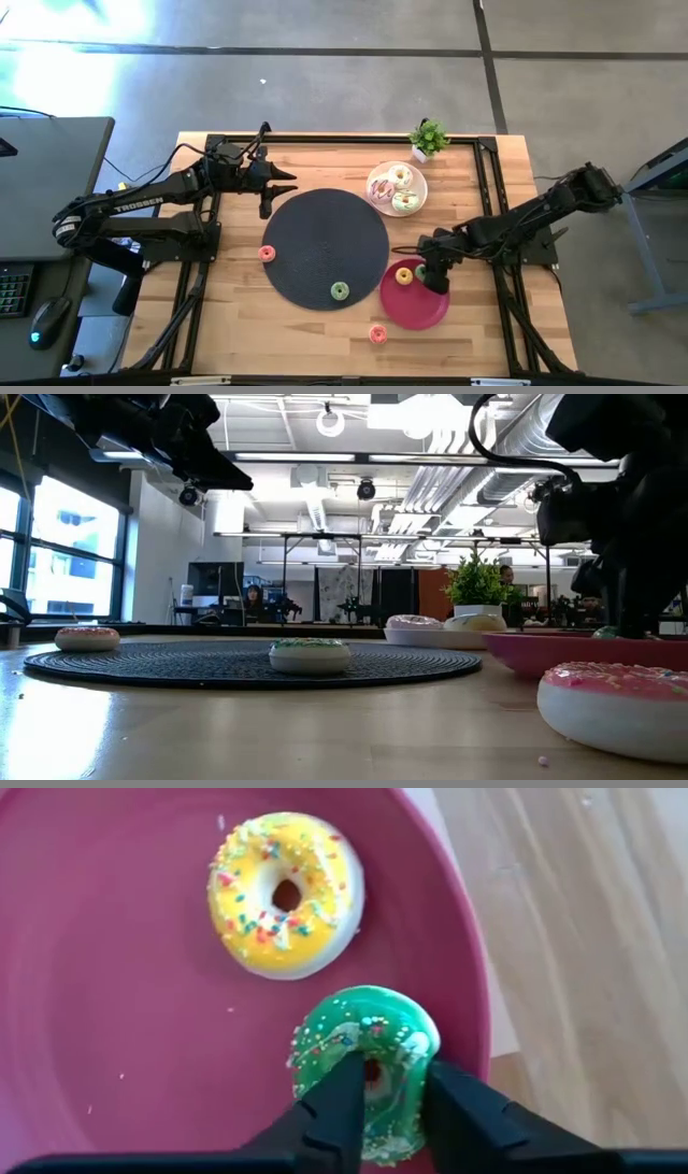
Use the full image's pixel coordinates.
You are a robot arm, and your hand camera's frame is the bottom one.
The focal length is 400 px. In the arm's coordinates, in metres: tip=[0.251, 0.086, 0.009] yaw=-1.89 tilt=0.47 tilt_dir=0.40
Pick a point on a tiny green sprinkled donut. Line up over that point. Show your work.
Tiny green sprinkled donut: at (368, 1054)
Where the gripper would land: (393, 1067)
Offset right in the picture ≈ -0.004 m
Offset up in the picture ≈ 0.005 m
Picture right, in the arm's axes = (cos(yaw), sin(yaw)) = (cos(-1.89), sin(-1.89)) = (-0.314, -0.949)
Picture up, in the arm's axes = (-sin(yaw), cos(yaw)) = (0.949, -0.314)
Move = offset right × picture right + offset up × picture up = -0.004 × (-0.314, -0.949) + 0.005 × (0.949, -0.314) = (0.006, 0.002) m
Target = tip + move = (0.251, 0.086) + (0.006, 0.002) = (0.257, 0.088) m
Length of the move = √(0.006² + 0.002²) = 0.006 m
Lined up to begin with (within 0.02 m)? 0.006 < 0.02, so yes
